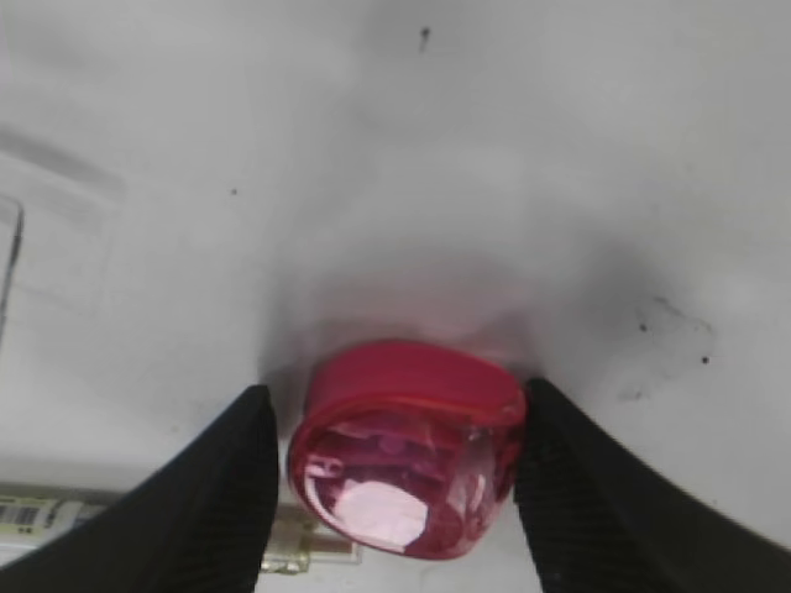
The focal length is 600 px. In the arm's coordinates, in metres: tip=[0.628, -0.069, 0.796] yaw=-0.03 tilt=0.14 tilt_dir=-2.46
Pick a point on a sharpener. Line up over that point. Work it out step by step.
Sharpener: pixel (402, 451)
Where the gripper would land: (392, 400)
Offset right in the picture ≈ 0.004 m
Offset up in the picture ≈ 0.004 m
Picture right, in the arm's axes = (cos(yaw), sin(yaw)) = (cos(-0.03), sin(-0.03)) = (1.000, -0.030)
Picture up, in the arm's axes = (-sin(yaw), cos(yaw)) = (0.030, 1.000)
Move = offset right × picture right + offset up × picture up = 0.004 × (1.000, -0.030) + 0.004 × (0.030, 1.000) = (0.004, 0.004) m
New position = tip + move = (0.628, -0.069) + (0.004, 0.004) = (0.632, -0.065) m
Length of the move = √(0.004² + 0.004²) = 0.006 m
Lined up to begin with (within 0.02 m)? 0.006 < 0.02, so yes
